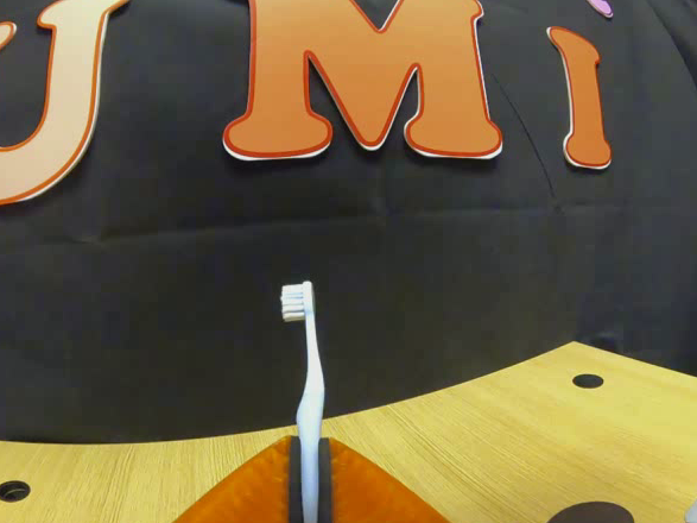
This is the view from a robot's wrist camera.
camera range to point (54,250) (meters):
0.338
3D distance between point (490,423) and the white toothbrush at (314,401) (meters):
0.421
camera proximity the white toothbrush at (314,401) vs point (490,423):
white toothbrush at (314,401)
